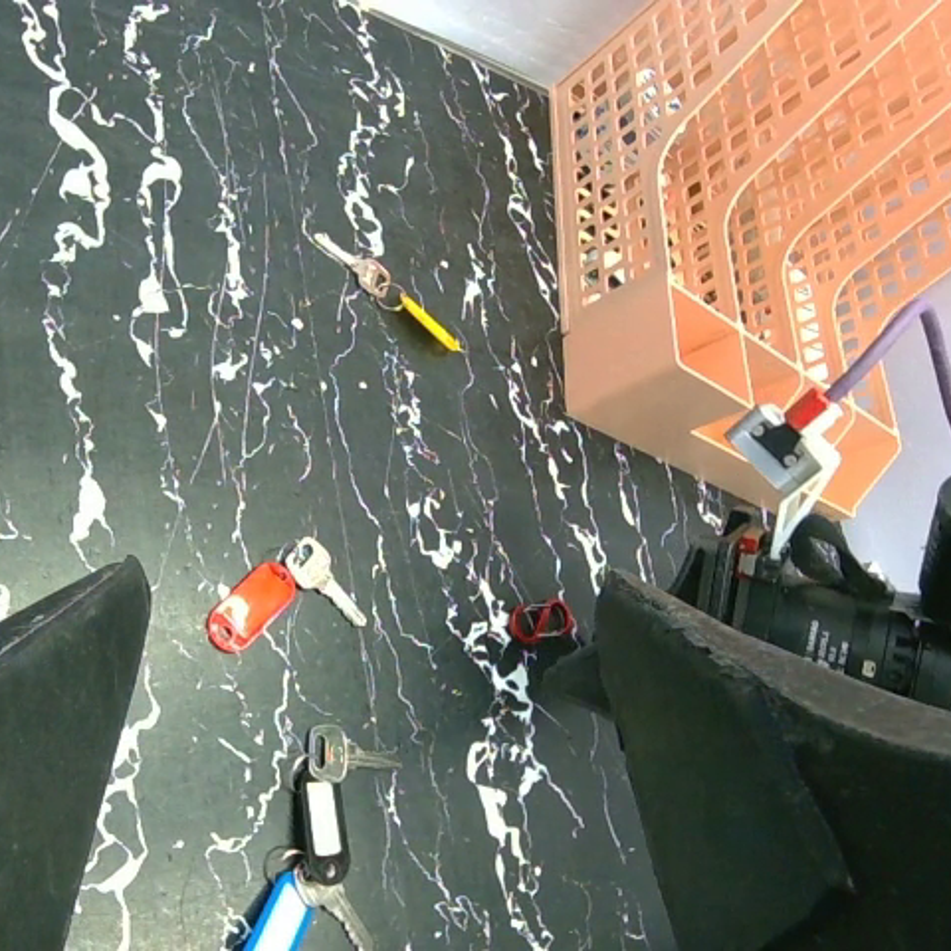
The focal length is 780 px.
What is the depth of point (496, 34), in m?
0.60
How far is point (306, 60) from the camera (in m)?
0.48
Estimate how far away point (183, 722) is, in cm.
31.5
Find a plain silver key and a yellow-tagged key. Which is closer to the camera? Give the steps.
Plain silver key: at (308, 563), depth ~ 37.1 cm
Yellow-tagged key: at (415, 308), depth ~ 45.9 cm
Depths: 37.1 < 45.9
Closer: plain silver key
